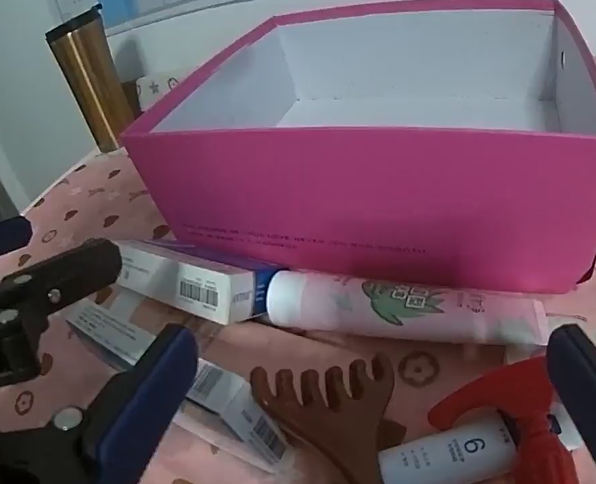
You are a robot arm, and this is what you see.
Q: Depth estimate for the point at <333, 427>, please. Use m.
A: 0.153m
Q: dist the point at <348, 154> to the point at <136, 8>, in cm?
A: 52.9cm
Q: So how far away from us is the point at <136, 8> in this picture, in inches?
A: 20.6in
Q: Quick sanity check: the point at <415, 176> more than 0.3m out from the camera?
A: nope
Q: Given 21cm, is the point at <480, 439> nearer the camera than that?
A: yep
